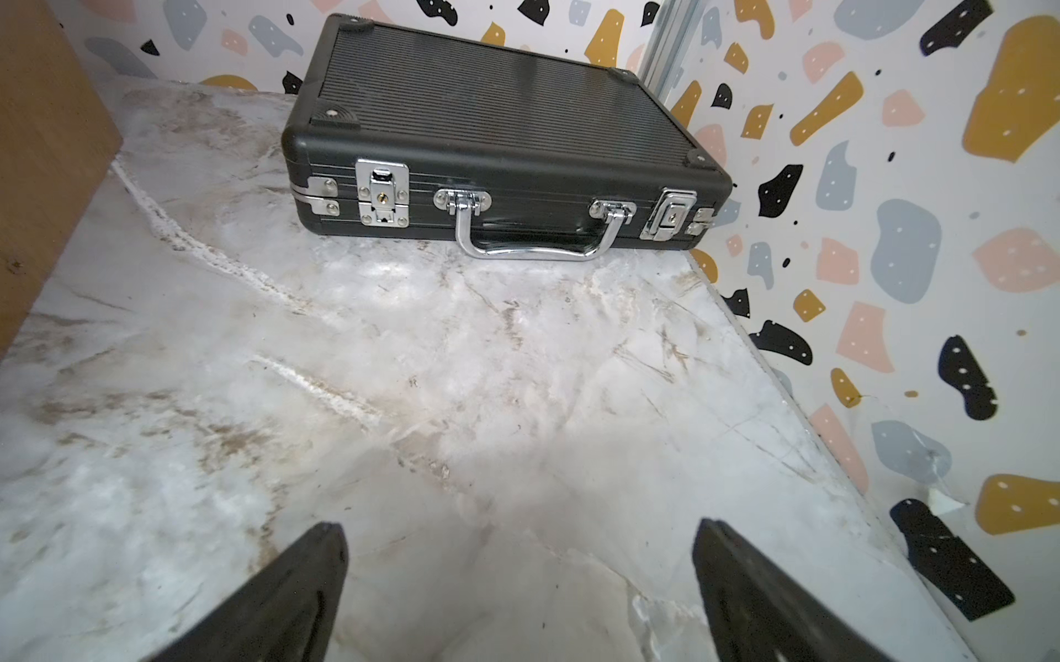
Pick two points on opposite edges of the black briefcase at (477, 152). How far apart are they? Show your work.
Actual span: about 28.4 cm
Endpoints: (290, 115), (724, 201)
Span in pixels = sqrt((724 - 290)^2 + (201 - 115)^2) = 442 px
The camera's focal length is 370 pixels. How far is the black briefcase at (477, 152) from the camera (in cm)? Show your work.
Depth = focal length * actual span / span in pixels = 370 * 28.4 / 442 = 23.8 cm
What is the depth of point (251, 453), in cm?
15.4
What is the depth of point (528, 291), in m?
0.248
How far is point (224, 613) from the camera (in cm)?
6.3
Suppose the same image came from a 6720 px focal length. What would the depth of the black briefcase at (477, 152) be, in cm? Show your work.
Depth = focal length * actual span / span in pixels = 6720 * 28.4 / 442 = 431.8 cm
